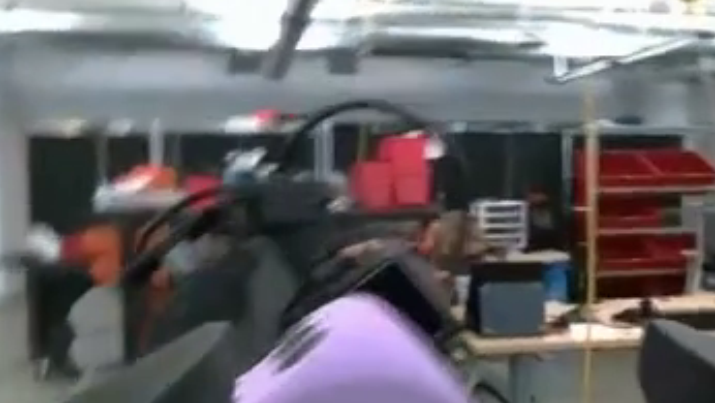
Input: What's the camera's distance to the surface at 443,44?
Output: approximately 5.0 m
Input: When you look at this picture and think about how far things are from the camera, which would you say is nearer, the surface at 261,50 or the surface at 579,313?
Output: the surface at 579,313
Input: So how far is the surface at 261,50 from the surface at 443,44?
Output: approximately 1.3 m
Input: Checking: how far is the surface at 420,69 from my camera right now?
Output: approximately 5.1 m
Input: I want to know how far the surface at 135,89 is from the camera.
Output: approximately 5.0 m
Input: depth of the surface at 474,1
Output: approximately 4.8 m
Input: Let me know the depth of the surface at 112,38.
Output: approximately 5.0 m
